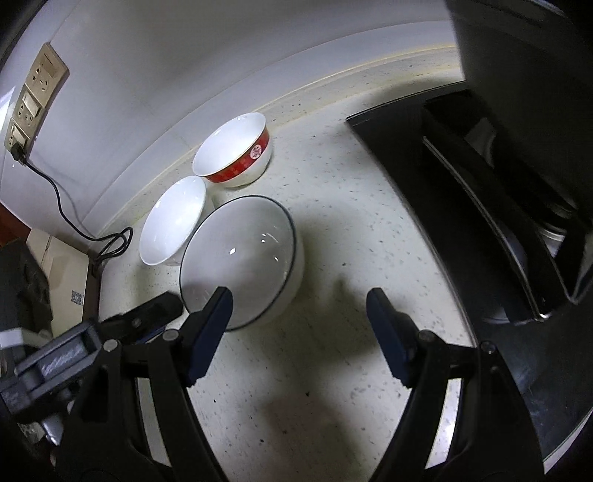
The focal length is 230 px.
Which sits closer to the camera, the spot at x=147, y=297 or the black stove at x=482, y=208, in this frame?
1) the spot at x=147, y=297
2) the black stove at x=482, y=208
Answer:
2
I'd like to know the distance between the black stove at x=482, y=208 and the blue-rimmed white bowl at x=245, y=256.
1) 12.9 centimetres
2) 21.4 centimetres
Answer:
2
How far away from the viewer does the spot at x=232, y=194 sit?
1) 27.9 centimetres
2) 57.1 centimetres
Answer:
1
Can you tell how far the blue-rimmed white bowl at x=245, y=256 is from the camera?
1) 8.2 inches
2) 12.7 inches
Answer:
1
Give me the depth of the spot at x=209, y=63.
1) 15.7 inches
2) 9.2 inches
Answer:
2
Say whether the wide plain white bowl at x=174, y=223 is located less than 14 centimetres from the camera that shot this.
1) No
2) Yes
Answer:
1
